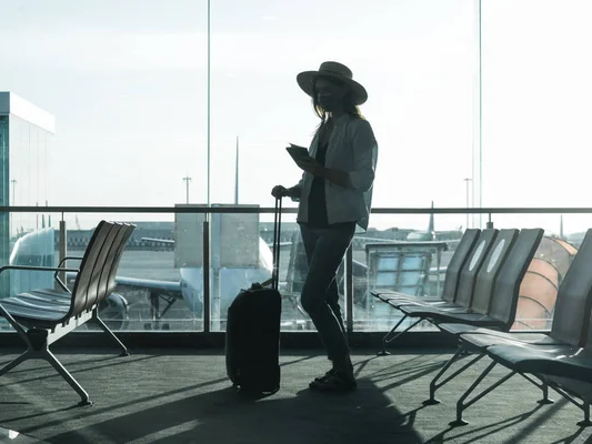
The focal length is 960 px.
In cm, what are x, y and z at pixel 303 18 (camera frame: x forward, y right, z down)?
(855, 7, -182)

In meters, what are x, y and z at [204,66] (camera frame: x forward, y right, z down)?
(8.26, -0.79, -1.35)

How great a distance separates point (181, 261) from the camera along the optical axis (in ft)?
20.2

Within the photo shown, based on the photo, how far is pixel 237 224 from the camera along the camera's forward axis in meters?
6.19

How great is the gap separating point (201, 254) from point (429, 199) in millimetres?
2874

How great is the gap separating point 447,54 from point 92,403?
5.73m

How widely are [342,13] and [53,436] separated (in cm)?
588

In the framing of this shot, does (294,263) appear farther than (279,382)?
Yes

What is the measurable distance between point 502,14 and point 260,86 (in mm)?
2222

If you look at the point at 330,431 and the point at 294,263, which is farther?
the point at 294,263

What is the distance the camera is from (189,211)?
613 cm

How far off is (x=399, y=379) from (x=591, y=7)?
5.38m

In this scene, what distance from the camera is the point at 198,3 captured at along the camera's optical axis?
8.22 m

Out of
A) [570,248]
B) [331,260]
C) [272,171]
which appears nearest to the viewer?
[331,260]

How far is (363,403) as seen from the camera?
159 inches

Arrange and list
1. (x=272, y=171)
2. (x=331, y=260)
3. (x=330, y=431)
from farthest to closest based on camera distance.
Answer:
(x=272, y=171) → (x=331, y=260) → (x=330, y=431)

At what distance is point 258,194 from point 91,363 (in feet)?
10.5

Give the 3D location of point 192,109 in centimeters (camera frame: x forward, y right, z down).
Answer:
(843, -91, -99)

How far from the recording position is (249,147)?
847 cm

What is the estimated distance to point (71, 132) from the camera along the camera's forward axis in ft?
29.1

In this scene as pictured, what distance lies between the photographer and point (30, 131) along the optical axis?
9.16 metres

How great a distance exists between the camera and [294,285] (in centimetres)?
590

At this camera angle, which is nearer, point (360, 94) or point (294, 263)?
point (360, 94)
